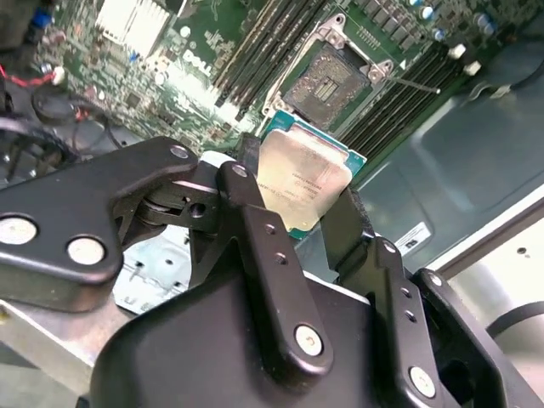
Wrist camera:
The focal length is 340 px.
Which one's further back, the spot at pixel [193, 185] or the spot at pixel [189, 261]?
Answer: the spot at pixel [189, 261]
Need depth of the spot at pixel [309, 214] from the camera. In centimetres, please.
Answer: 15.7 centimetres
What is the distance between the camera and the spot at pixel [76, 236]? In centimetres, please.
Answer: 6.2 centimetres
